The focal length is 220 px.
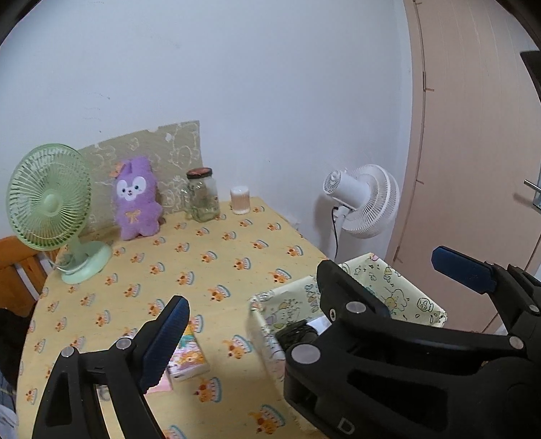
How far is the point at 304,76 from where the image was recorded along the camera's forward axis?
26.26 inches

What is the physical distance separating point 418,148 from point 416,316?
105.9 cm

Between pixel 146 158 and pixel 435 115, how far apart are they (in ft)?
4.060

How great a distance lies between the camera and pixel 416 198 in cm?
102.9

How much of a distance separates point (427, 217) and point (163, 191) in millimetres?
1231

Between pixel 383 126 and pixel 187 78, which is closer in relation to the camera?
pixel 187 78

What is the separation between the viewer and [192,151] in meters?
0.626

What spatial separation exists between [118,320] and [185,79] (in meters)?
0.631

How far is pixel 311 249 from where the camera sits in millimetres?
487

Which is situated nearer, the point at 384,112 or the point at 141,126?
the point at 141,126

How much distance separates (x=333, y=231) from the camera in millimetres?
845

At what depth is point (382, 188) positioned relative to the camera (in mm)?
701

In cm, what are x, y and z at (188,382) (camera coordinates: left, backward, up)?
(10.7, -21.5, -21.0)

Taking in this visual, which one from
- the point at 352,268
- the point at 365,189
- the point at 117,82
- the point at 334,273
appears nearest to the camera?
the point at 334,273

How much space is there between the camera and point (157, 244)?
1.672ft

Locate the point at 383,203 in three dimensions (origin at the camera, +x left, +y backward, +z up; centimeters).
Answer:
(-38.2, -67.8, 6.0)

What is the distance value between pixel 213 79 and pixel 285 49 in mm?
273

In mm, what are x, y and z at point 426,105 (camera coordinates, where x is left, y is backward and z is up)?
(-783, -808, 598)

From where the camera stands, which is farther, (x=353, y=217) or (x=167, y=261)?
(x=353, y=217)

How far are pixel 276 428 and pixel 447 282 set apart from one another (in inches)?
47.27

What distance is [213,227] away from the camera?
58.0cm

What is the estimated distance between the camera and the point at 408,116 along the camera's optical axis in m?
0.933

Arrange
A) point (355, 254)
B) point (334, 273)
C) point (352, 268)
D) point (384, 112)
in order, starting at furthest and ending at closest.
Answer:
point (355, 254) → point (384, 112) → point (352, 268) → point (334, 273)
